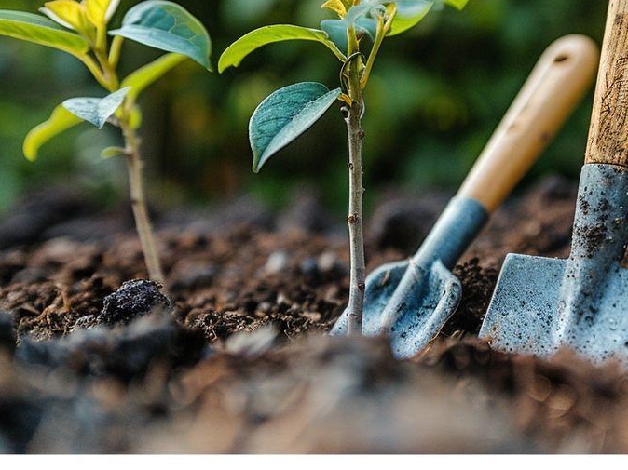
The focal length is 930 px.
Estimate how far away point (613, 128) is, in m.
0.377
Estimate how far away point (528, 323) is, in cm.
37.0
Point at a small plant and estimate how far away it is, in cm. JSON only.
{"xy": [349, 7], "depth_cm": 31.1}
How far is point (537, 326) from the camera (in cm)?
36.8
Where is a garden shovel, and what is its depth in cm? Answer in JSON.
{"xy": [622, 123], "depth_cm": 37.4}
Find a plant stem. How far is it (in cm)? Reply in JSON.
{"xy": [355, 212], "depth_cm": 34.2}
